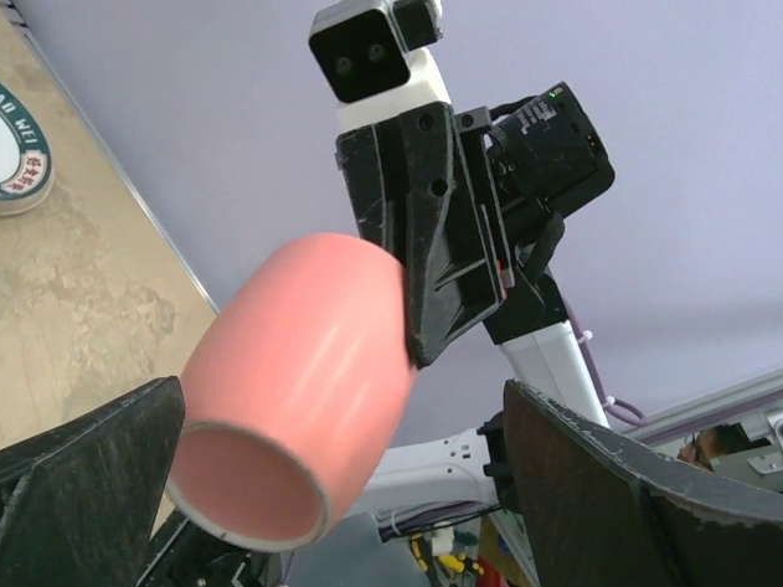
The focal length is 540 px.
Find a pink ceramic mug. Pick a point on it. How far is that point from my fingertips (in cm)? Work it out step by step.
Where the fingertips would meet: pixel (340, 389), depth ≈ 14.8 cm
Pink ceramic mug: pixel (299, 372), depth ≈ 16.0 cm
Forward = object depth - fingertip depth = 16.0 - 14.8 = 1.2 cm
Right of the fingertips ≈ -1.3 cm
Down from the fingertips ≈ -0.3 cm
Distance = √(forward² + right² + down²) = √(1.2² + (-1.3)² + (-0.3)²) = 1.8 cm
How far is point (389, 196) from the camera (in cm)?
24.5
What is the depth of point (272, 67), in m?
0.746
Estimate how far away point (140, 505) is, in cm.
11.9
